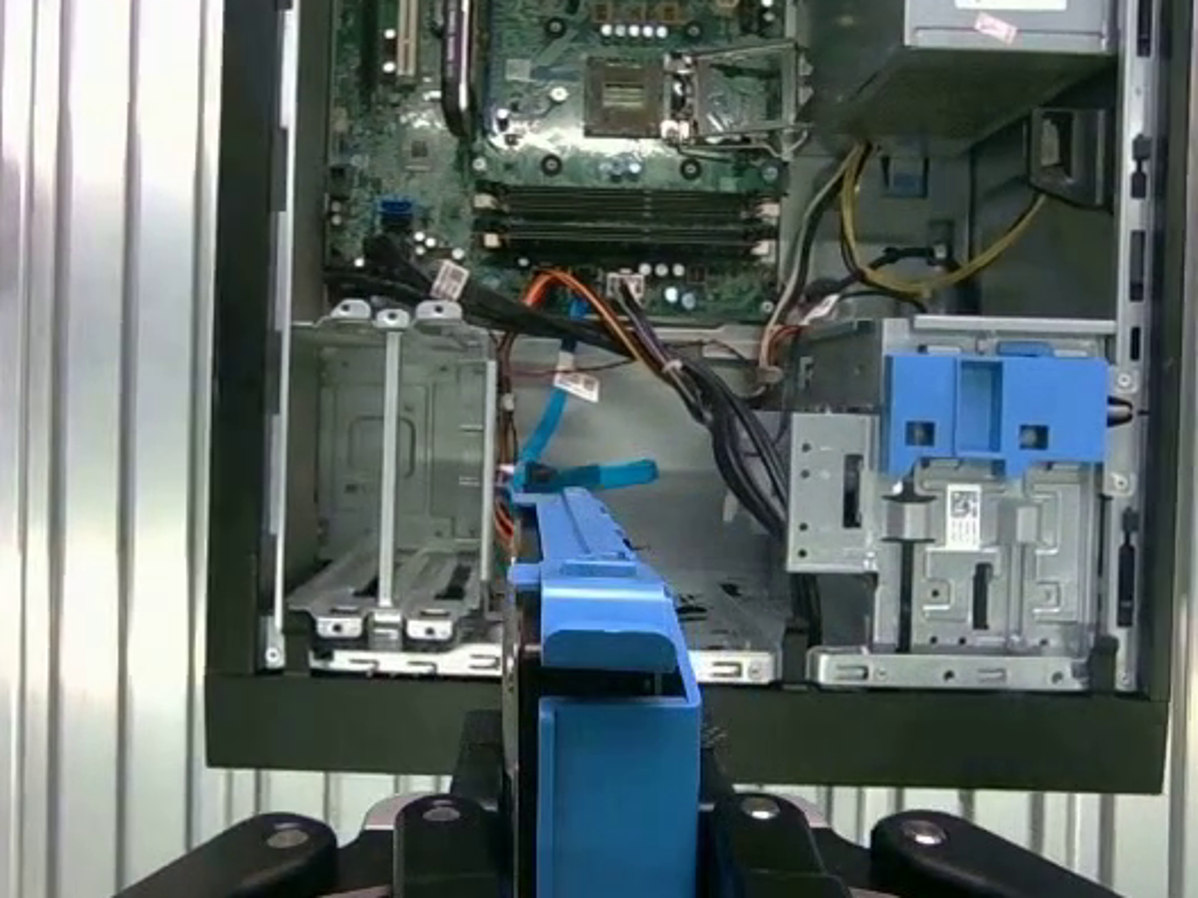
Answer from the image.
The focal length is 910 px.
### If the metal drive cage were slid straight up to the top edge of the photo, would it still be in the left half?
No.

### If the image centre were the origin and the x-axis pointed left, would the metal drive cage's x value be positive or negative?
Negative.

